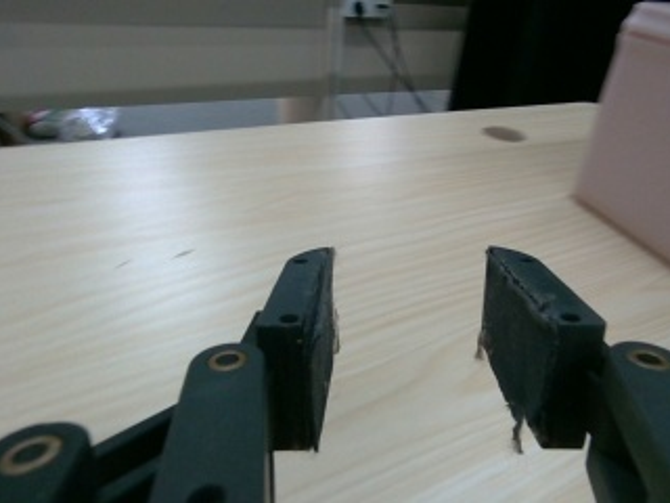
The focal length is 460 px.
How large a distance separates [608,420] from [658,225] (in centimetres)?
28.3

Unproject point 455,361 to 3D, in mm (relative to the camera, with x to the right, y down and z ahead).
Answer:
(58, 52, 212)

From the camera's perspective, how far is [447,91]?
1.80m

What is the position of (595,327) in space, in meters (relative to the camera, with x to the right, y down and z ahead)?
(0.040, 0.012, 0.067)

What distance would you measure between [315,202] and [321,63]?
4.611ft

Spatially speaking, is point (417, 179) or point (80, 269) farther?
point (417, 179)

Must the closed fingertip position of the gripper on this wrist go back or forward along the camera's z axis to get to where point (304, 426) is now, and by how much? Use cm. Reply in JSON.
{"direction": "back", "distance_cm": 3.6}

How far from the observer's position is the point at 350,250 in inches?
11.27

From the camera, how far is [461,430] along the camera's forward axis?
0.18 meters

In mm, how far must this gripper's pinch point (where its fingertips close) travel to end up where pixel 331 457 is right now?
93

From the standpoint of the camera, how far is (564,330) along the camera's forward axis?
0.07 m

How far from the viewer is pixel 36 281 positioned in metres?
0.25

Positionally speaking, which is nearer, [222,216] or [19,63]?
[222,216]

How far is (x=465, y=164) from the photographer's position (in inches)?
16.47

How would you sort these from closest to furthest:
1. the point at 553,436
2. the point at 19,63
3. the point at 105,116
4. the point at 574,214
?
1. the point at 553,436
2. the point at 574,214
3. the point at 19,63
4. the point at 105,116

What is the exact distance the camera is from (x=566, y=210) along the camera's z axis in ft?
1.16

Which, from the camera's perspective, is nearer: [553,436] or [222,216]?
[553,436]

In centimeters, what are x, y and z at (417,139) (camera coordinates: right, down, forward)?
(8.7, -11.6, 46.7)

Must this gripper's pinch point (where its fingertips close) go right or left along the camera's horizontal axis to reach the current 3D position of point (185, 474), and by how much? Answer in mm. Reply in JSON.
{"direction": "left", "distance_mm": 35}

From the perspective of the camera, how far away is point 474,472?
0.546 feet

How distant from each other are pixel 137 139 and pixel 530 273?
410 mm

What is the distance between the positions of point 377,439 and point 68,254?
20.5 cm

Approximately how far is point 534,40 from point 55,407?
59.44 inches

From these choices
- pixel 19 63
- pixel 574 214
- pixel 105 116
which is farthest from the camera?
pixel 105 116

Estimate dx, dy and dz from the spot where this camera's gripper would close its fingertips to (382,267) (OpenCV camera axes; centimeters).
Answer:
(1.0, 0.2, 16.1)

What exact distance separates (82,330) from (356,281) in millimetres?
137

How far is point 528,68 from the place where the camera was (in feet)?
4.46
